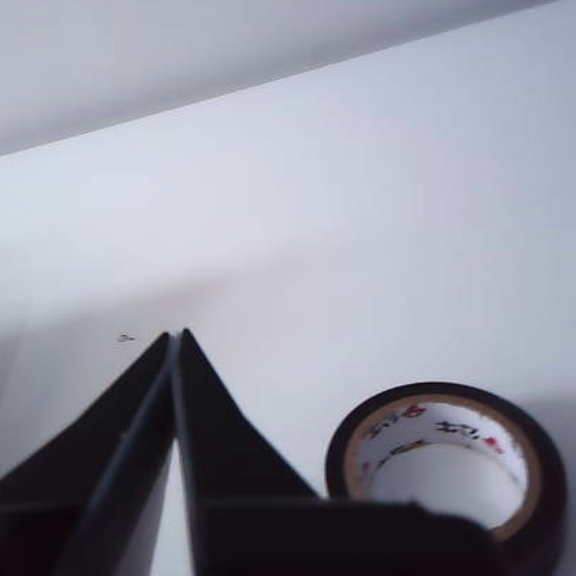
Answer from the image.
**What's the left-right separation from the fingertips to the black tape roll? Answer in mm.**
Compared with the fingertips, the black tape roll sits off to the side by 70 millimeters right.

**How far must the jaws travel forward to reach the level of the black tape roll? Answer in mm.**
Depth-wise, along the approach, the black tape roll lies in front of the fingers by 87 millimeters.

